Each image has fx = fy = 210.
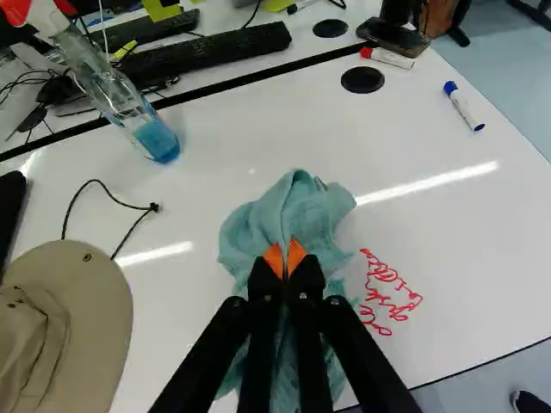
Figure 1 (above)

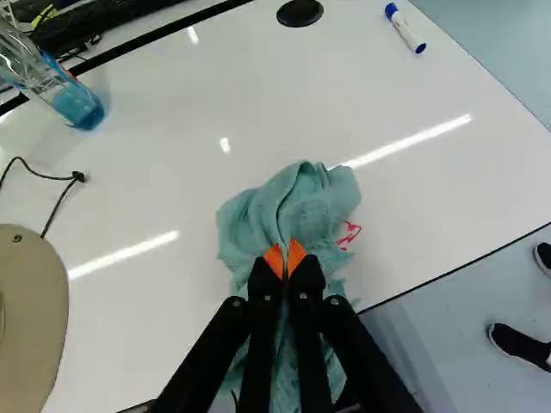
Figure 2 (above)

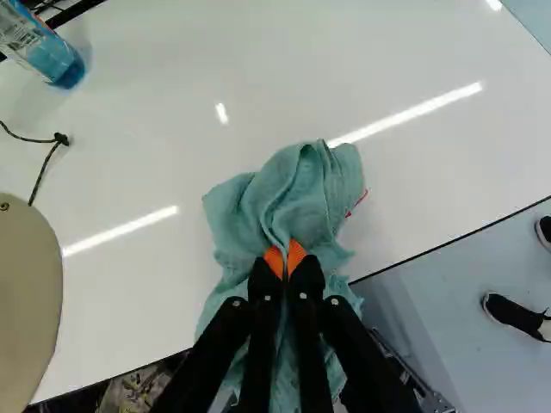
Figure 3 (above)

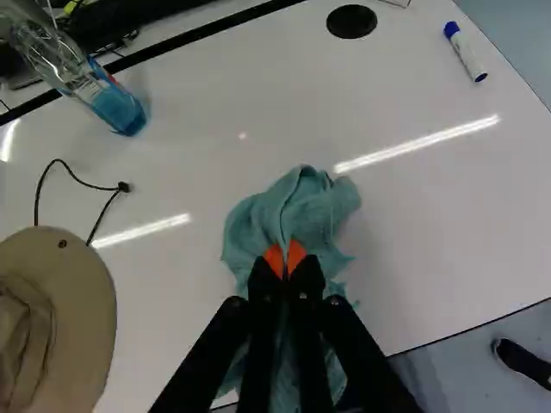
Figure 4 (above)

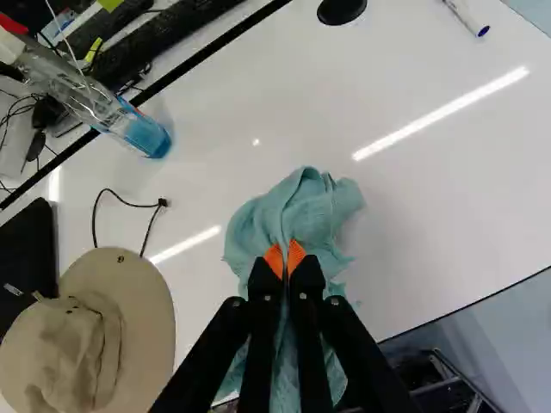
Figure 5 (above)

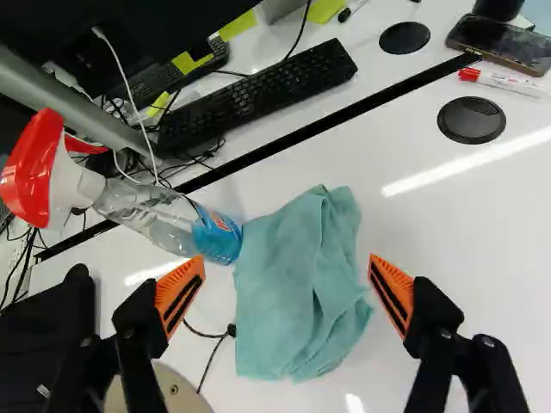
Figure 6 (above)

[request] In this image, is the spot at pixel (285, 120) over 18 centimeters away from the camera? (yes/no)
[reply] yes
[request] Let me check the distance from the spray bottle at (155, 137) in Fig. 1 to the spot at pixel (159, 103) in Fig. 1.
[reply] about 19.8 centimeters
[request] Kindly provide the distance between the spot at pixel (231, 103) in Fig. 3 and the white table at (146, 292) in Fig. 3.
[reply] about 25.6 centimeters
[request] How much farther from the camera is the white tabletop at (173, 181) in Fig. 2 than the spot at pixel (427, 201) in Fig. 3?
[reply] 8.0 centimeters
